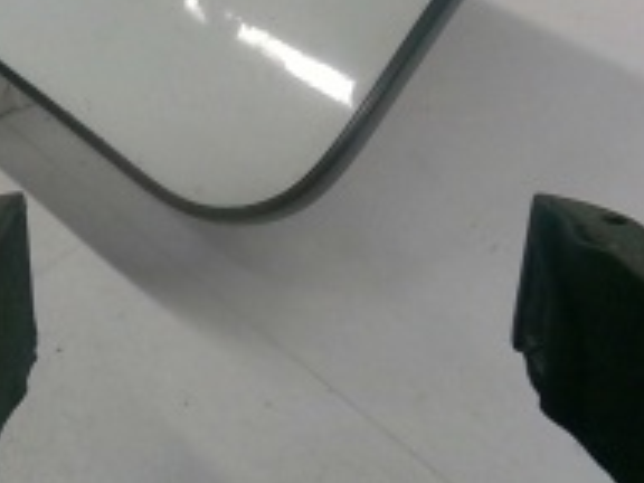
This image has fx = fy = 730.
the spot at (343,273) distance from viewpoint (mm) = 206
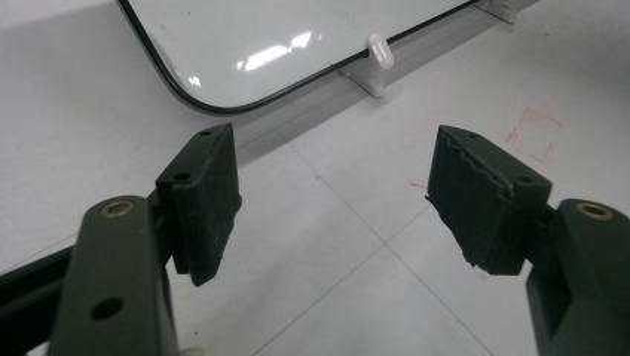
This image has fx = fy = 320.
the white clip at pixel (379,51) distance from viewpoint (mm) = 191
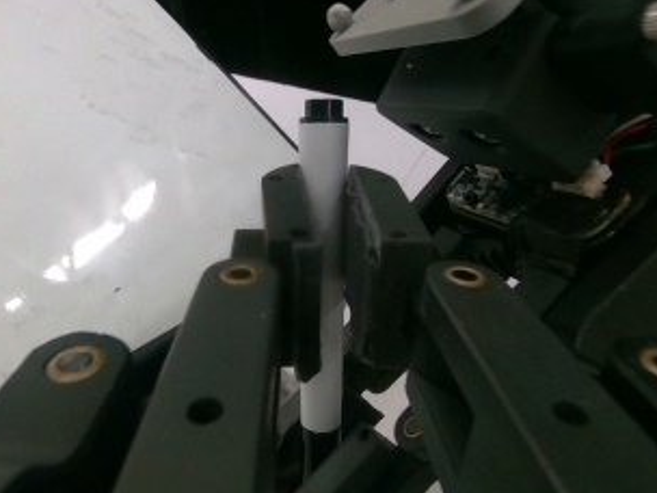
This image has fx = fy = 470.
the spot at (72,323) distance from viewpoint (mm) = 183
